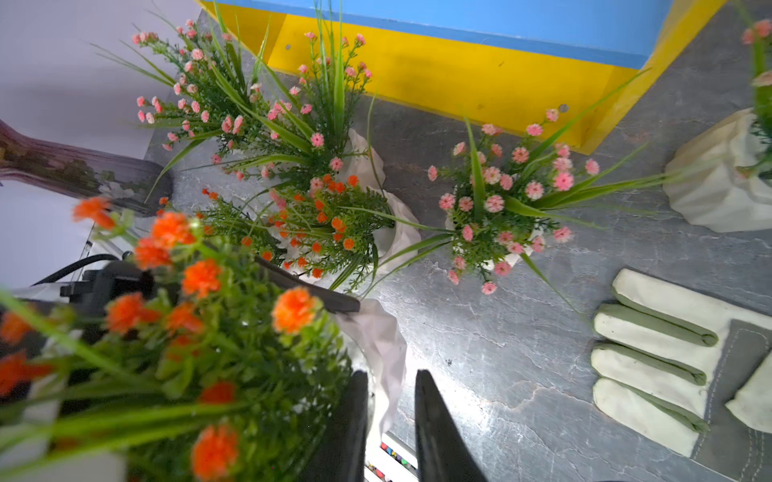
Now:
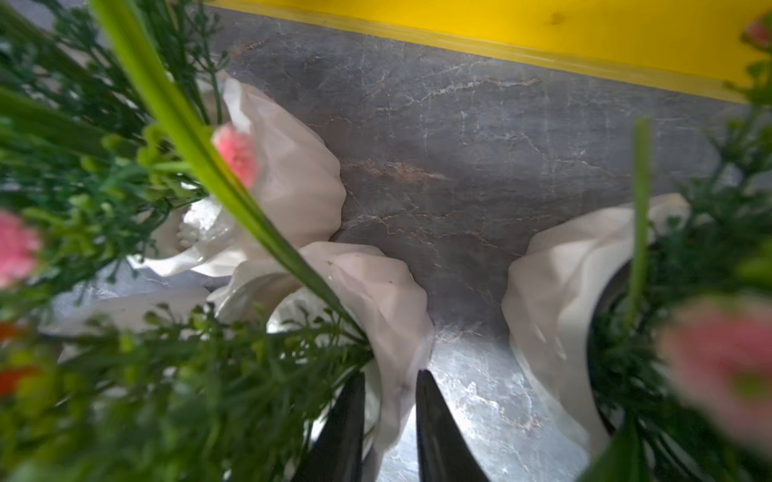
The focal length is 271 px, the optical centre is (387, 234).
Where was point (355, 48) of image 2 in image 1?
[394, 110]
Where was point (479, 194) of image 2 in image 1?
[445, 179]
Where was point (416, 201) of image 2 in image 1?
[417, 182]
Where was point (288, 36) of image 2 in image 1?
[362, 102]
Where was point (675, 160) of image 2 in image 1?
hidden
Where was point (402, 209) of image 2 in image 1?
[411, 185]
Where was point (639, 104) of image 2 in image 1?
[513, 143]
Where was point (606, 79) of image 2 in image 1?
[501, 132]
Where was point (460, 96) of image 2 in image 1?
[440, 135]
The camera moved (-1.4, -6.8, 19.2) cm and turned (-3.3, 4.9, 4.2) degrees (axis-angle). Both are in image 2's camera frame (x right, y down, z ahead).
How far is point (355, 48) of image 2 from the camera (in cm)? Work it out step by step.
Same point in image 1: (394, 110)
Lens distortion: small, but non-square pixels can throw off triangulation
Depth ≈ 18.0 cm
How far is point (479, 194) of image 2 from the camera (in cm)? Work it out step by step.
Same point in image 1: (445, 179)
Lens distortion: small
Without the rotation = (445, 179) rotated by (3.3, -4.9, -4.2) degrees = (417, 160)
Parallax in x = 417 − 479 = -62 px
Pixels from centre = 417 − 387 = 30 px
Depth = (focal length × move right − pixels from centre × move ahead) ÷ parallax = (271 × (-1.4) − 30 × 19.2) ÷ (-62) = (-379.4 − 576) ÷ (-62) = -955.4 ÷ (-62) = 15.4 cm
